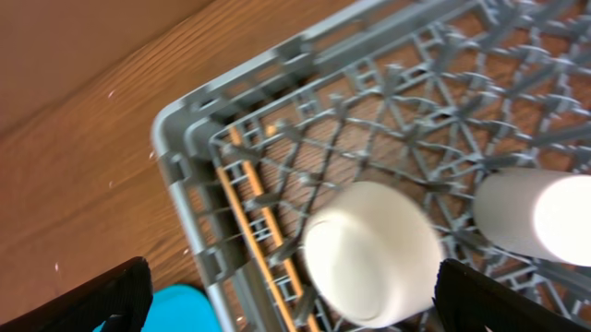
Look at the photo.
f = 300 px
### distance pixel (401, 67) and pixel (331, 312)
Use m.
0.27 m

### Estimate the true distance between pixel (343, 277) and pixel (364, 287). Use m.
0.02 m

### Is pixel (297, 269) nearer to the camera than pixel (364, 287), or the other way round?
pixel (364, 287)

